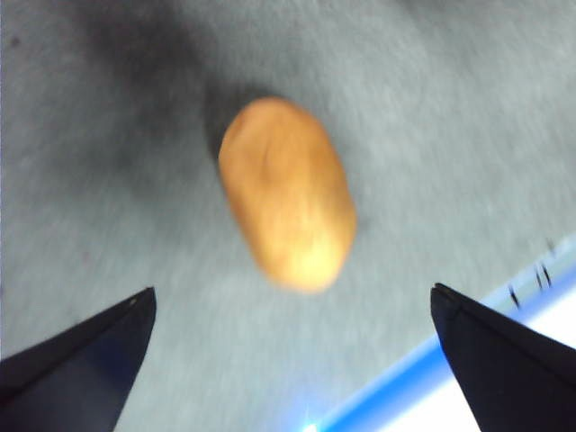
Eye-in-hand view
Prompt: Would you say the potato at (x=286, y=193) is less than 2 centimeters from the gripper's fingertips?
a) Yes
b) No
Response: b

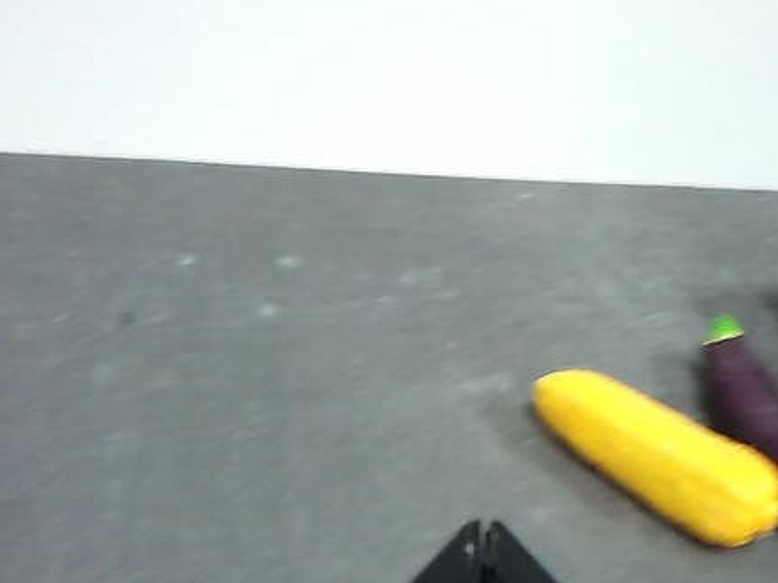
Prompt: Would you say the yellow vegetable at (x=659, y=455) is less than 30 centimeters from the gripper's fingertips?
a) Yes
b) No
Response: a

